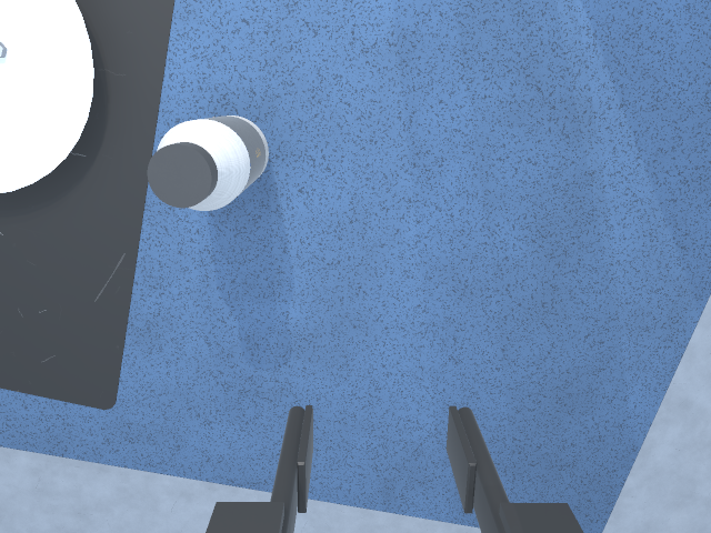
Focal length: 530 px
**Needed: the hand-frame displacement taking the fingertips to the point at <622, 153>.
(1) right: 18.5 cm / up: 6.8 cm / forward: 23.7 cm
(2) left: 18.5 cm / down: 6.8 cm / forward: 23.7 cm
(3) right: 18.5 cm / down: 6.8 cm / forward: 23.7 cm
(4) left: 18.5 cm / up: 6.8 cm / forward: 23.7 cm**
1

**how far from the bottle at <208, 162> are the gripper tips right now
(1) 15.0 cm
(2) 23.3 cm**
1

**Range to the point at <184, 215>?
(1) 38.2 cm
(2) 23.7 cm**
1

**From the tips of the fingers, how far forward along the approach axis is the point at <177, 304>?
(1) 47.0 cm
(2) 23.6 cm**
2

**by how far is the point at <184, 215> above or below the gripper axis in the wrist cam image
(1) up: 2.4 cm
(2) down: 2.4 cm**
1

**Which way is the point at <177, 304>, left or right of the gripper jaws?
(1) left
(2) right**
1

